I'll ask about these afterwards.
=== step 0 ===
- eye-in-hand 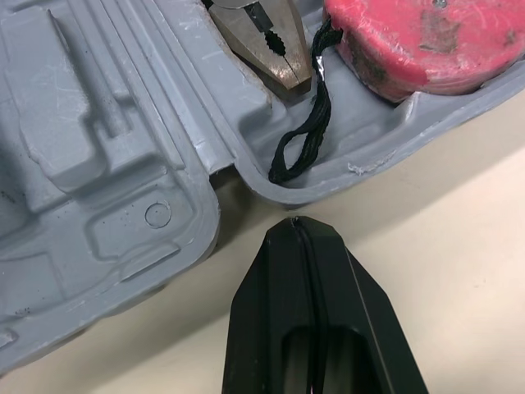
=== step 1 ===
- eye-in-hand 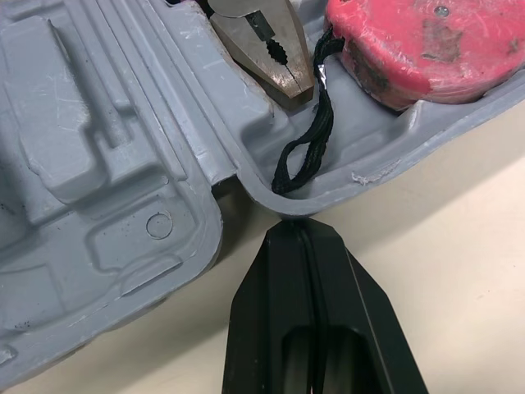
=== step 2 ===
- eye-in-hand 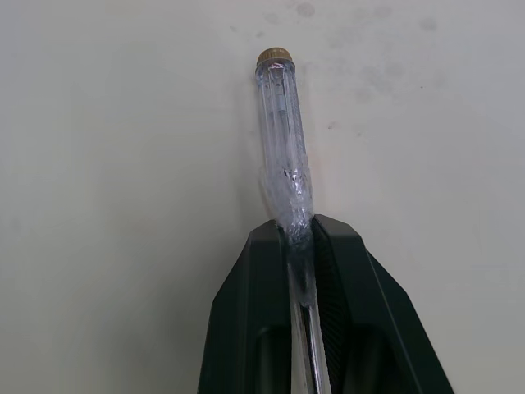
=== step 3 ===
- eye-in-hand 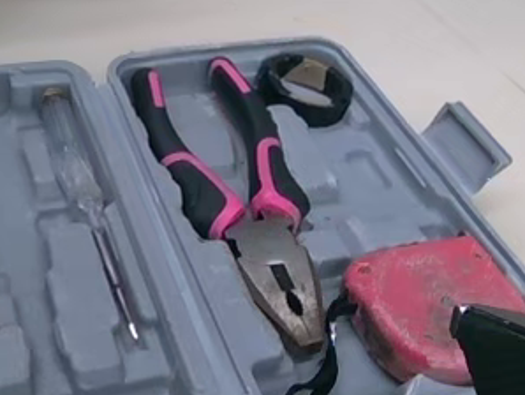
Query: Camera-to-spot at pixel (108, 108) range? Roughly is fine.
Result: Approx. 296 millimeters.
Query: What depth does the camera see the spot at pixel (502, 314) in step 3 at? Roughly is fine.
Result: Approx. 94 millimeters.
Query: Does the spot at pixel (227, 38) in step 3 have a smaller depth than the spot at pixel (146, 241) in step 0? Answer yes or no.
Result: No.
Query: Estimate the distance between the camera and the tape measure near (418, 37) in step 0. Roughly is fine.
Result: Approx. 97 millimeters.
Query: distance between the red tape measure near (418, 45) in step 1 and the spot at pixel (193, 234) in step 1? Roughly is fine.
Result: Approx. 86 millimeters.
